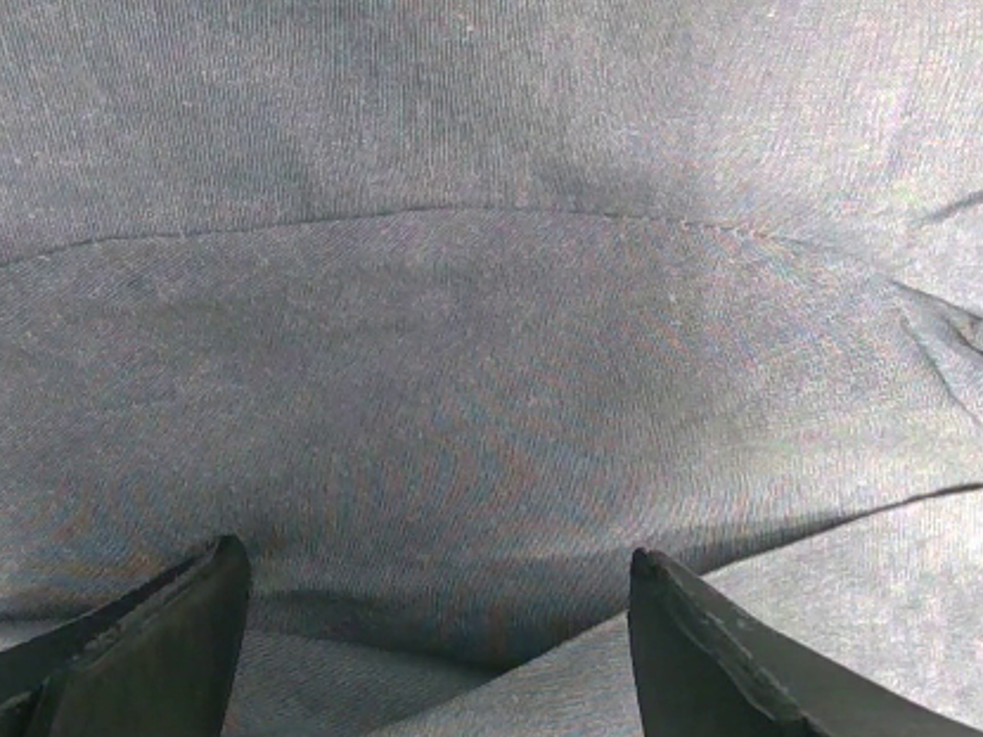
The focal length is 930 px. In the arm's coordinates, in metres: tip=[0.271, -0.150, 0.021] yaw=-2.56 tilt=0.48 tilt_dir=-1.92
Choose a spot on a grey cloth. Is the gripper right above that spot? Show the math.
Grey cloth: at (467, 240)
Where the gripper would land: (410, 526)
Gap right in the picture ≈ 0.010 m
Gap up in the picture ≈ 0.050 m
Picture right, in the arm's axes = (cos(yaw), sin(yaw)) = (cos(-2.56), sin(-2.56)) = (-0.836, -0.549)
Picture up, in the arm's axes = (-sin(yaw), cos(yaw)) = (0.549, -0.836)
Move = gap right * picture right + gap up * picture up = 0.010 * (-0.836, -0.549) + 0.050 * (0.549, -0.836) = (0.019, -0.047) m
Goal = tip + move = (0.271, -0.150) + (0.019, -0.047) = (0.290, -0.197) m
Distance to move = sqrt(0.019^2 + (-0.047)^2) = 0.051 m
Lined up (within 0.02 m)? 0.051 >= 0.02, so no
